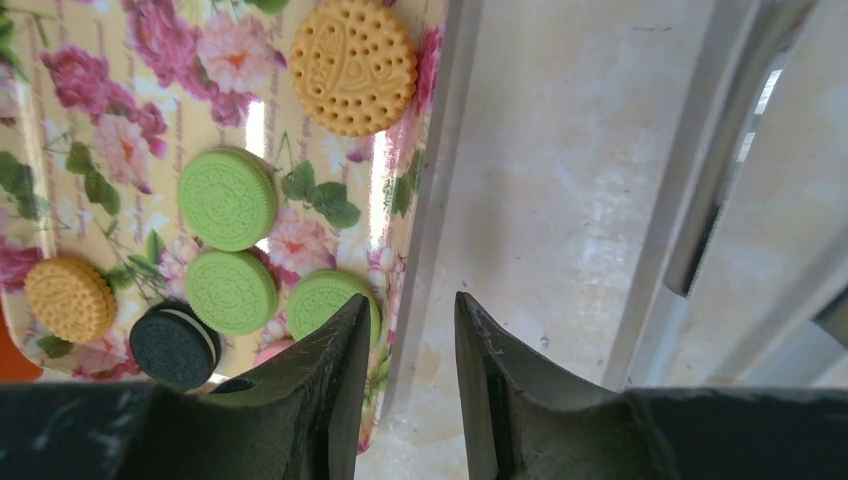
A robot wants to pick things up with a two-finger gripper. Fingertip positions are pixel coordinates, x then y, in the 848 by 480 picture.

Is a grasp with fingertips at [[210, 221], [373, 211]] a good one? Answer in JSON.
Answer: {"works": false, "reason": "finger_hits_object"}

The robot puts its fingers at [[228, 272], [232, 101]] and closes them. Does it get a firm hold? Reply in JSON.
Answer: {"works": false, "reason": "finger_hits_object"}

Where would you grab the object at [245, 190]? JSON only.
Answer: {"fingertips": [[178, 209], [291, 204]]}

